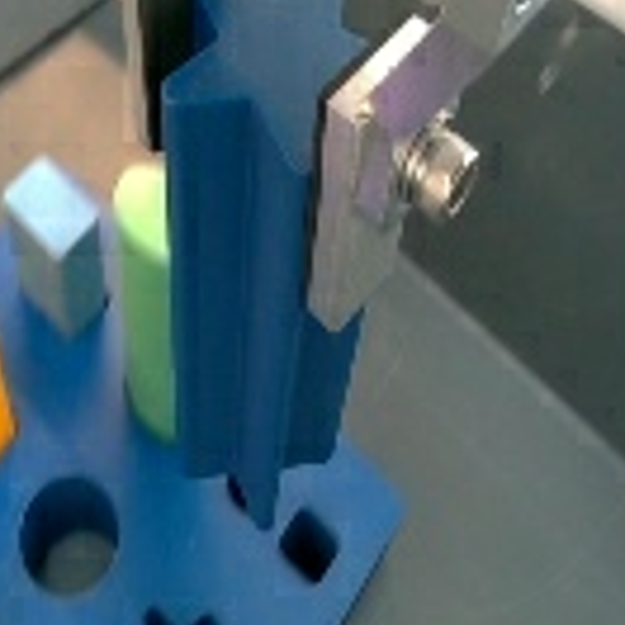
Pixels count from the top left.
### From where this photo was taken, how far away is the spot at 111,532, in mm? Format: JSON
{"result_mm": 344}

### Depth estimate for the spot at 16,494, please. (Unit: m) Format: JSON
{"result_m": 0.314}

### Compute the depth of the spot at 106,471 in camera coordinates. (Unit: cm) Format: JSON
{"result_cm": 32.6}

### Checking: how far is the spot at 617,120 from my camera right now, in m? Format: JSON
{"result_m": 0.374}

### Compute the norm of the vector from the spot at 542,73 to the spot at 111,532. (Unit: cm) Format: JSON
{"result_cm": 27.4}

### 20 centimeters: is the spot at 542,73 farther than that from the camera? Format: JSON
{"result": true}

